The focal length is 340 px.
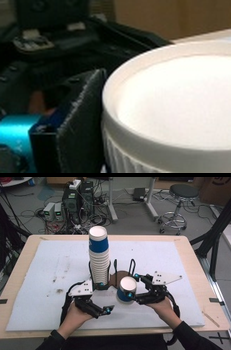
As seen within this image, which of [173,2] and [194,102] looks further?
[173,2]

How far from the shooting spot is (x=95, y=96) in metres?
0.096

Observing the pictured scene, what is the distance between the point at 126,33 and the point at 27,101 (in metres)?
0.075

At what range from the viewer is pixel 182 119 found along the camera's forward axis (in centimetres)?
8.5

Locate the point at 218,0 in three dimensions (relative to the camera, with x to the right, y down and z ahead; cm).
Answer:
(59.6, -50.5, 192.8)

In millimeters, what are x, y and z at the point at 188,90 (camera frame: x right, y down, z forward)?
(21, 1, 95)

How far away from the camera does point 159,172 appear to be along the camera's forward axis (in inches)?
2.90

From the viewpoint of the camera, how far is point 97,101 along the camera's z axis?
0.097 m

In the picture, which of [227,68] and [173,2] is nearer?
[227,68]

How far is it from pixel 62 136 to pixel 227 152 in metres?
0.036

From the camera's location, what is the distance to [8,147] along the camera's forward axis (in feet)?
0.290

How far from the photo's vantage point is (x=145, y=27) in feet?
6.501

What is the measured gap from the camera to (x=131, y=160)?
78mm

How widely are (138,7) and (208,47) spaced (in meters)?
1.872

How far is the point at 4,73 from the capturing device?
0.637ft

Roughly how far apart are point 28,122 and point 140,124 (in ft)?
0.096

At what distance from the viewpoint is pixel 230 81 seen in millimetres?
97

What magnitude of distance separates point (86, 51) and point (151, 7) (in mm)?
1782

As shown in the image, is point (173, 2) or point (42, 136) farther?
point (173, 2)

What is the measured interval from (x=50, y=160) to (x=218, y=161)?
3.6cm

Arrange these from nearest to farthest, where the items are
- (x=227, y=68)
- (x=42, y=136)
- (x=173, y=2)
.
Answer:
(x=42, y=136) → (x=227, y=68) → (x=173, y=2)

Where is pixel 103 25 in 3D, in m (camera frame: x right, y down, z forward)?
(-0.007, -0.040, 0.229)

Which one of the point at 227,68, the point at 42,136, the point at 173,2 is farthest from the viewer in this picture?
the point at 173,2
